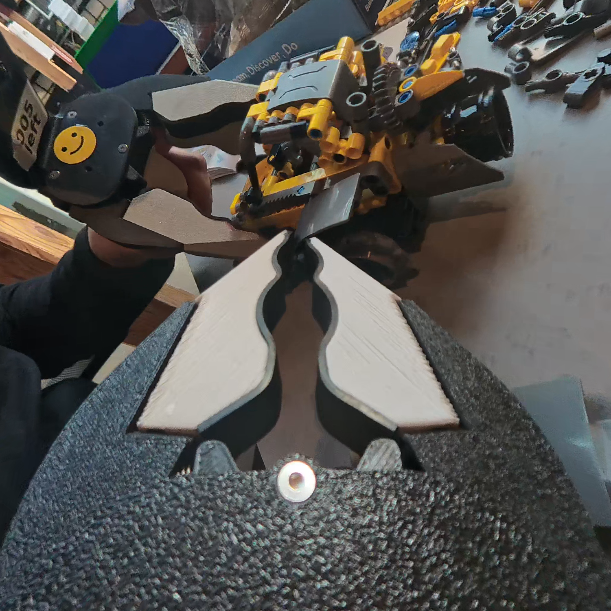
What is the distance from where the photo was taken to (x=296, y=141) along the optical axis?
14.1cm

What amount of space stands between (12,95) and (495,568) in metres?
0.23

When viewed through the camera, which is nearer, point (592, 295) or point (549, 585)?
point (549, 585)

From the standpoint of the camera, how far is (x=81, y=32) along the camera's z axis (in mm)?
3175

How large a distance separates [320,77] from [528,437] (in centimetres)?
14.5

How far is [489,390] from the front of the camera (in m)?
0.07

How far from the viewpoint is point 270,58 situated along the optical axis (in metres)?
0.36

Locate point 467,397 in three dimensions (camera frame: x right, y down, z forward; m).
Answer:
(0.034, 0.019, 0.073)

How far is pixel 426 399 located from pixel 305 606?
0.136ft

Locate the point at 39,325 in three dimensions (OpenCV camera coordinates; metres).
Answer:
(-0.272, 0.017, 0.332)

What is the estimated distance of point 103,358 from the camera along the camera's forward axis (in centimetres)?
46.6

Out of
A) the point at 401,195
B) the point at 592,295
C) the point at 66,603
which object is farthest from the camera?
the point at 401,195

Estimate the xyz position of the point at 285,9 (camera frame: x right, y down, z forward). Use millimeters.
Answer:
(-21, -302, 302)

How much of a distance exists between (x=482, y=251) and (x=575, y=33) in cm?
12.7

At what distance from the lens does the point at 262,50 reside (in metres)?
0.35

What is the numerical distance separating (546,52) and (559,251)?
118 millimetres

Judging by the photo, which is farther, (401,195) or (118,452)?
(401,195)

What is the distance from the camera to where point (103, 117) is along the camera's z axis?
0.18 metres

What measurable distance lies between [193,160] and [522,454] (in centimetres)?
24.3

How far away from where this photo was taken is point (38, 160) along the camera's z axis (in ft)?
0.59

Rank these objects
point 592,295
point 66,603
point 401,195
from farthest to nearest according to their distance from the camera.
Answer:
point 401,195 > point 592,295 > point 66,603

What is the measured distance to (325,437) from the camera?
0.544ft
